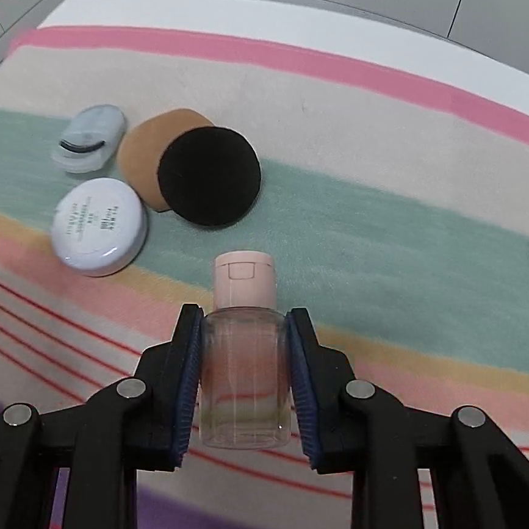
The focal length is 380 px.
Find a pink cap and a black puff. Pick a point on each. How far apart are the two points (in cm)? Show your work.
Pink cap: at (243, 275), depth ≈ 11.5 cm
Black puff: at (208, 173), depth ≈ 19.2 cm
Difference in the image plane ≈ 4.4 cm
Depth difference = 19.2 − 11.5 = 7.7 cm
Total distance = √(difference in the image plane² + depth difference²) = √(4.4² + 7.7²) = 8.9 cm
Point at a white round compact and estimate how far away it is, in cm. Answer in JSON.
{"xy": [100, 220], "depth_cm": 19.5}
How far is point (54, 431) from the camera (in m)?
0.065
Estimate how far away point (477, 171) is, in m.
0.210
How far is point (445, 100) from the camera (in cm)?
23.7
